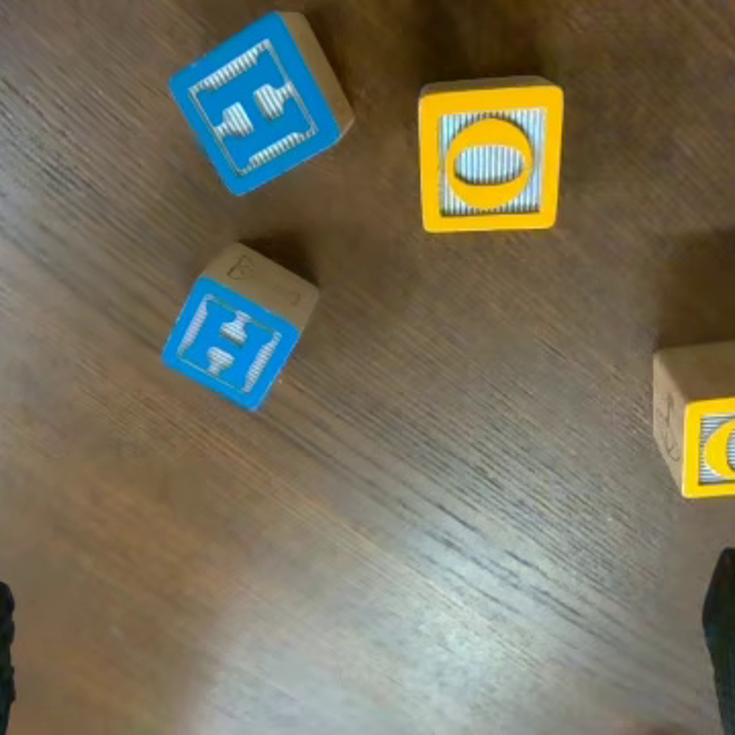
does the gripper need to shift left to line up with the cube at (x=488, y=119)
No

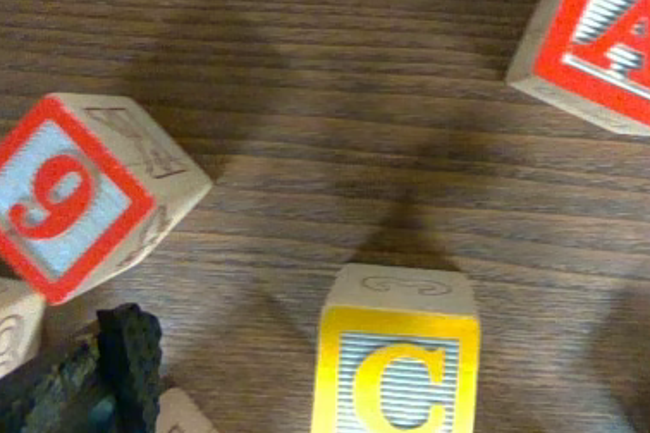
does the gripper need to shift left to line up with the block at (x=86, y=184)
Yes

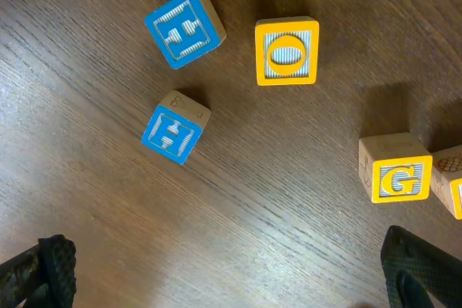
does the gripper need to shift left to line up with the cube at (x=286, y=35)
No

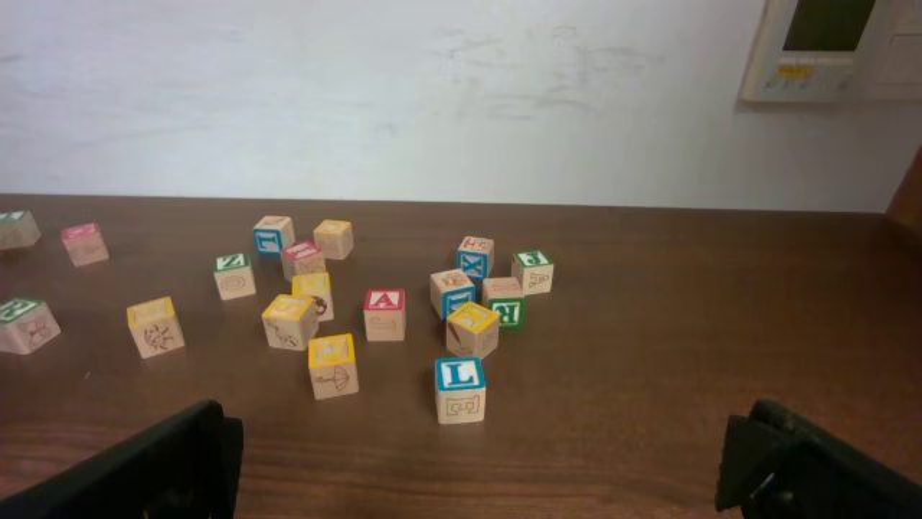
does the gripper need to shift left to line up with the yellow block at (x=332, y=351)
Yes

